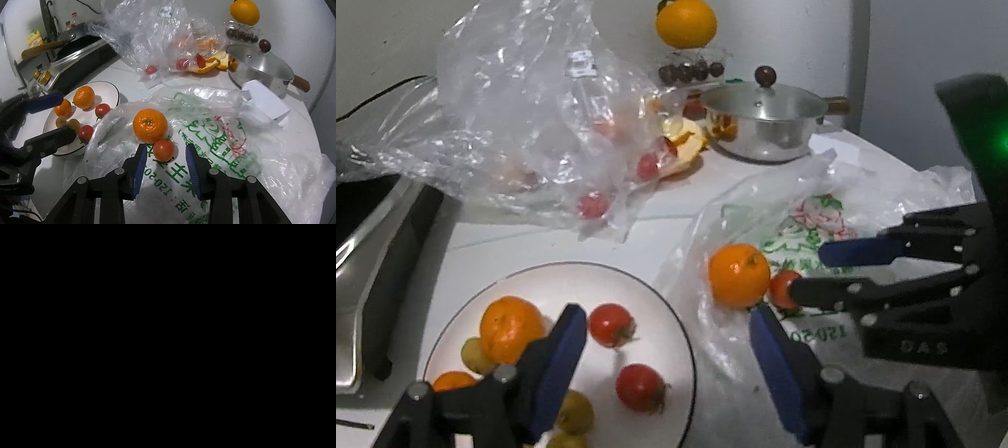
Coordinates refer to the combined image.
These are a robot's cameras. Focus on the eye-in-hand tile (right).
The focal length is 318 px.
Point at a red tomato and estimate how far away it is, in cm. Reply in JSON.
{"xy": [780, 288], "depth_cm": 19.7}
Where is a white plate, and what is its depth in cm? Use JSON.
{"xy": [663, 436], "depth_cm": 13.2}
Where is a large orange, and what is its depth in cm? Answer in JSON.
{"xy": [686, 23], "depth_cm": 40.1}
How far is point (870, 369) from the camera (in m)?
0.161
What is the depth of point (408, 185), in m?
0.255
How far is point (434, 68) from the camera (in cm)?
38.2
